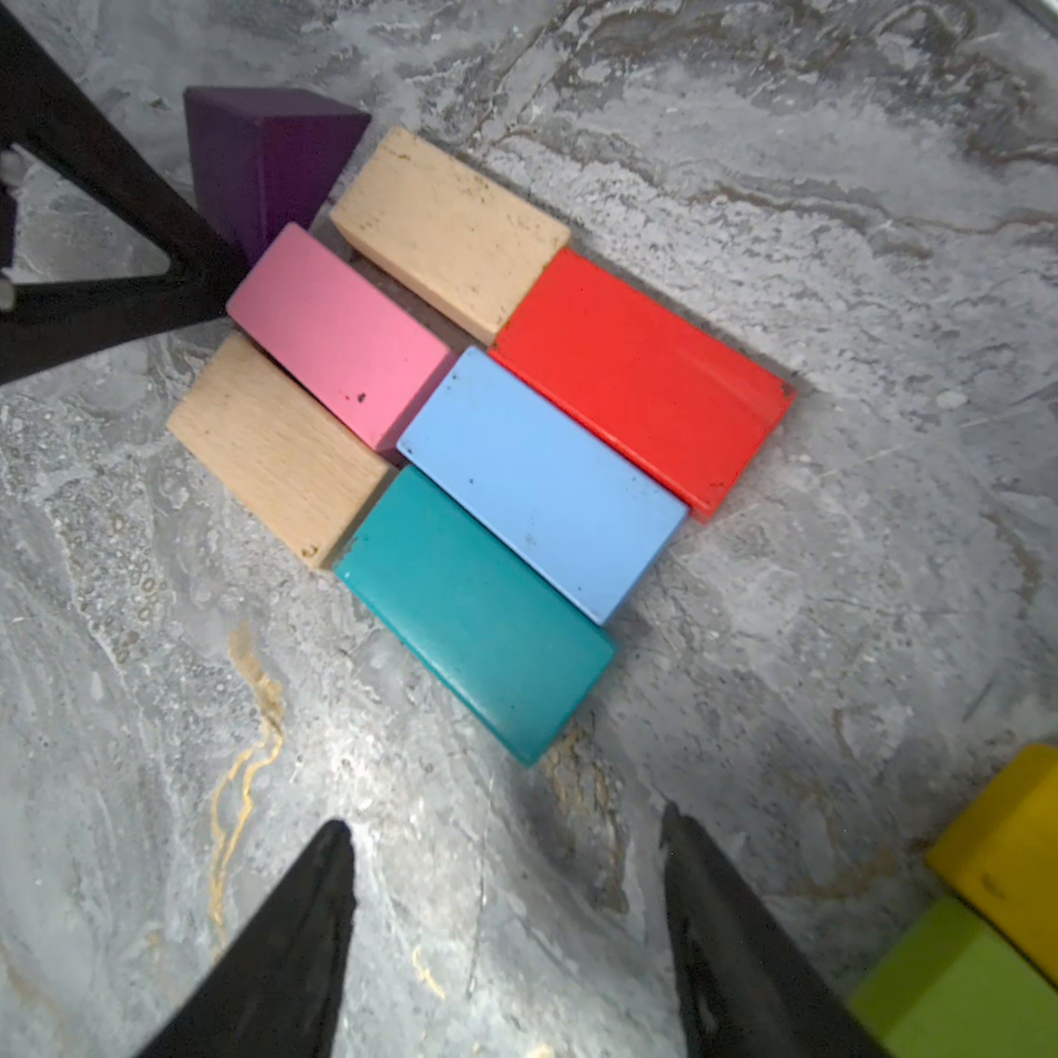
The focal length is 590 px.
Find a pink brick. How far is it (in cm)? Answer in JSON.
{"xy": [353, 346], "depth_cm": 14.2}
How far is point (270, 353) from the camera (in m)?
0.149
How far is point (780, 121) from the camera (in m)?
0.145
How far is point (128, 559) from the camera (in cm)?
16.3
